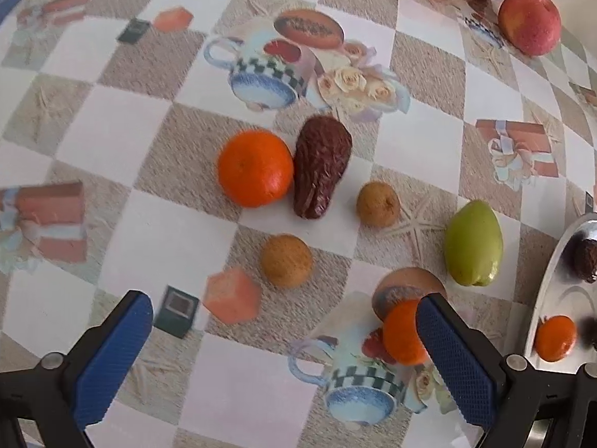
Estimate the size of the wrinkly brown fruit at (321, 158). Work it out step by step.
Physical size ≈ 5.5 cm
Edge pixels: (309, 218), (330, 116)
Size in pixels = √((330 − 309)² + (218 − 116)²) = 104 px
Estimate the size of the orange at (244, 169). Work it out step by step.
Physical size ≈ 3.8 cm
Edge pixels: (217, 177), (291, 158)
Size in pixels = √((291 − 217)² + (177 − 158)²) = 76 px
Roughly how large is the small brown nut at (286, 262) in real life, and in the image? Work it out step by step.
Physical size ≈ 2.7 cm
Edge pixels: (286, 234), (286, 288)
Size in pixels = 288 − 234 = 54 px
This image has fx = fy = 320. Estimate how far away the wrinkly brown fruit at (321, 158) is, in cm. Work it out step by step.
Distance = focal length × physical size ÷ size in pixels = 320 × 5.5 ÷ 104 = 16.9 cm
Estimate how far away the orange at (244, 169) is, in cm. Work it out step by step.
Distance = focal length × physical size ÷ size in pixels = 320 × 3.8 ÷ 76 = 16.0 cm
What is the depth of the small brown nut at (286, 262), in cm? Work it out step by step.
Distance = focal length × physical size ÷ size in pixels = 320 × 2.7 ÷ 54 = 16.0 cm
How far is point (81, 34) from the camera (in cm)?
19.9
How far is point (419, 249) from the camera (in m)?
0.183
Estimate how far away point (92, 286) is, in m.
0.155
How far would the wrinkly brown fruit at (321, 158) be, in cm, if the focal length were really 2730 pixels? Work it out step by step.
Distance = focal length × physical size ÷ size in pixels = 2730 × 5.5 ÷ 104 = 144.4 cm
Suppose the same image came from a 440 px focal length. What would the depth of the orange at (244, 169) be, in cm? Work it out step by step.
Distance = focal length × physical size ÷ size in pixels = 440 × 3.8 ÷ 76 = 22.0 cm
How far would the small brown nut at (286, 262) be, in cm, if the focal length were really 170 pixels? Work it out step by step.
Distance = focal length × physical size ÷ size in pixels = 170 × 2.7 ÷ 54 = 8.5 cm
